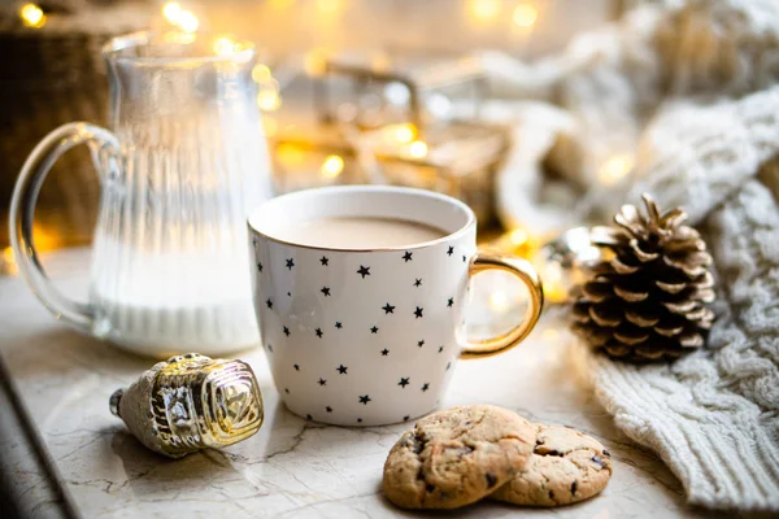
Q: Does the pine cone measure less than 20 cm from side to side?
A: yes
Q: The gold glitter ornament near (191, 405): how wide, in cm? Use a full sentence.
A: The gold glitter ornament near (191, 405) is roughly 3.8 cm across.
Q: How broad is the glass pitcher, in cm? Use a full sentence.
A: The physical width of the glass pitcher comes out to 14.6 cm.
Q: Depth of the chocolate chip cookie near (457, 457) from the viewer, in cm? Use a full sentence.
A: The range from the camera to the chocolate chip cookie near (457, 457) is 44.1 cm.
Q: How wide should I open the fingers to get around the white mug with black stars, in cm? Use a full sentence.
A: The physical width of the white mug with black stars comes out to 11.6 cm.
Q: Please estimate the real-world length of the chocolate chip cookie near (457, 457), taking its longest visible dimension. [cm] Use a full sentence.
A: The longest measurement of the chocolate chip cookie near (457, 457) is around 6.0 cm.
